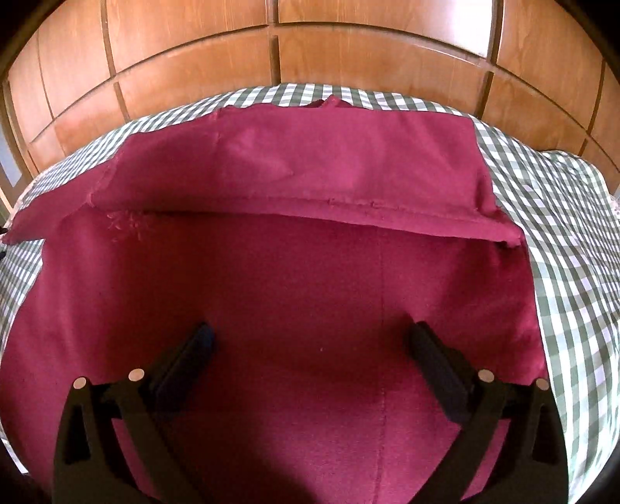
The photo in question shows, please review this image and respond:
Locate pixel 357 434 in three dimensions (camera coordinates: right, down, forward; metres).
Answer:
(0.019, 0.069, 0.075)

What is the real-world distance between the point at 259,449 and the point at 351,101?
373 millimetres

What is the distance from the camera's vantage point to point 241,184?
5.82 inches

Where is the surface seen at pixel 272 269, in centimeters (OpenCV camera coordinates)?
(-1.9, 0.5, 12.4)

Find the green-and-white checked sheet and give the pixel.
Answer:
[562, 233]

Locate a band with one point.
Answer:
(310,163)

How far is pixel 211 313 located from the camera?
0.11 meters

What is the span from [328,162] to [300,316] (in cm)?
10.1

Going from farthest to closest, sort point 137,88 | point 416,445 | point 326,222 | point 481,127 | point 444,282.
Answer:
point 137,88
point 481,127
point 326,222
point 444,282
point 416,445

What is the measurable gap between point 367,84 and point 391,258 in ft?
1.20

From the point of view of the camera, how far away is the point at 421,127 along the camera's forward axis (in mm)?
160

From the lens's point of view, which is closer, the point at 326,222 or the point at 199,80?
the point at 326,222

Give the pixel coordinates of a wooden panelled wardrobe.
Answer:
[310, 47]

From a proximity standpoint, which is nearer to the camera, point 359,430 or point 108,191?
point 359,430

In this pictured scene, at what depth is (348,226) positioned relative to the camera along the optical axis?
5.47 inches

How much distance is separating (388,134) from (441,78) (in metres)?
0.31

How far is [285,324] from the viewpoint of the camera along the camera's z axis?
0.11 m

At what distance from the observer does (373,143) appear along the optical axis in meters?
0.15

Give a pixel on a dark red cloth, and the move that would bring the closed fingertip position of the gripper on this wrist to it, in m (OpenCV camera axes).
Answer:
(310, 279), offset (0.000, -0.026, -0.009)

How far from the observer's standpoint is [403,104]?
0.29 meters

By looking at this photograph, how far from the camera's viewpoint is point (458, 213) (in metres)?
0.13
